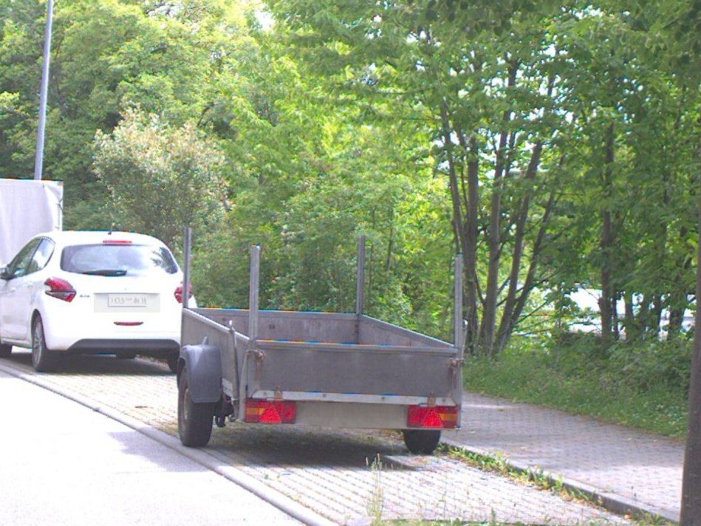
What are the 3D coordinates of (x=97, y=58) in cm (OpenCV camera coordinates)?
(-432, -347, 4323)

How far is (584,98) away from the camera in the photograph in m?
24.9

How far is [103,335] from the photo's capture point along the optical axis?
25876 mm

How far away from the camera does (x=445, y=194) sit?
111 ft

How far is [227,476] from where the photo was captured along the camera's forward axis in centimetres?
1650

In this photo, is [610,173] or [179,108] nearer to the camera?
[610,173]

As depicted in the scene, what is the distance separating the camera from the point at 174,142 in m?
38.9

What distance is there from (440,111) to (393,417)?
14903 mm

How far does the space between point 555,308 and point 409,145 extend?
119 inches

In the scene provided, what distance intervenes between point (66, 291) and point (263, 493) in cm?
1089

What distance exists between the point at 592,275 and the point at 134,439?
8.62m

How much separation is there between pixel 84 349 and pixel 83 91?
19343mm

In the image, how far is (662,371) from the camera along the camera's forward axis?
2331cm

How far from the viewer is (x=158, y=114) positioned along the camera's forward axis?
1607 inches

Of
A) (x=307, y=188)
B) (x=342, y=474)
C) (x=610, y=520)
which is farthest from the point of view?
(x=307, y=188)

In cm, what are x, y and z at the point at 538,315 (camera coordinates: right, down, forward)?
(222, 62, 3003)

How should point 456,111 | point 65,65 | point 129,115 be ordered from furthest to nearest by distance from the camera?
point 129,115 > point 65,65 > point 456,111

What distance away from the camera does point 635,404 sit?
71.3 feet

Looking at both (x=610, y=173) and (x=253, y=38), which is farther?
(x=253, y=38)

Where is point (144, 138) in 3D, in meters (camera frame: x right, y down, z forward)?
(-3.21, -1.92, 39.32)

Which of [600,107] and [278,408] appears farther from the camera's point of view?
[600,107]

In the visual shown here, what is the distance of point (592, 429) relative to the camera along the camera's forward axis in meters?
20.3

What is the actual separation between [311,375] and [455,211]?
49.5ft
